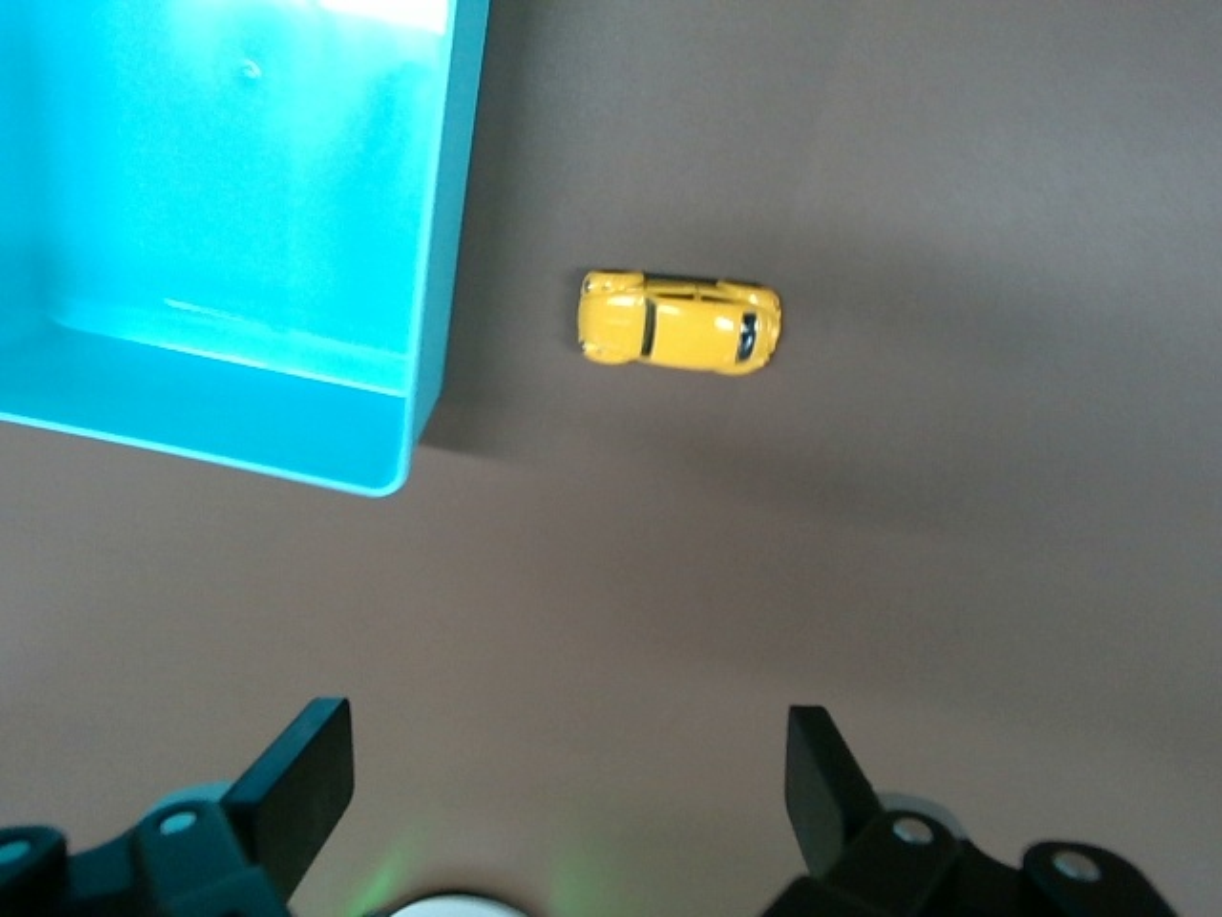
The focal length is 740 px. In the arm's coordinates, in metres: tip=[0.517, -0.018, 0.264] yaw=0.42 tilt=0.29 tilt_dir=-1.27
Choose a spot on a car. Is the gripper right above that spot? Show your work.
Car: pixel (682, 321)
Going straight down, the gripper lands at: (612, 399)
Offset right in the picture ~ 0.036 m
Offset up in the picture ~ 0.049 m
Picture right, in the arm's axes = (cos(yaw), sin(yaw)) = (cos(0.42), sin(0.42)) = (0.913, 0.408)
Picture up, in the arm's axes = (-sin(yaw), cos(yaw)) = (-0.408, 0.913)
Move = offset right * picture right + offset up * picture up = 0.036 * (0.913, 0.408) + 0.049 * (-0.408, 0.913) = (0.013, 0.059) m
Goal = tip + move = (0.517, -0.018) + (0.013, 0.059) = (0.530, 0.041) m
Length of the move = sqrt(0.013**2 + 0.059**2) = 0.060 m
Lined up (within 0.02 m)? 0.060 >= 0.02, so no
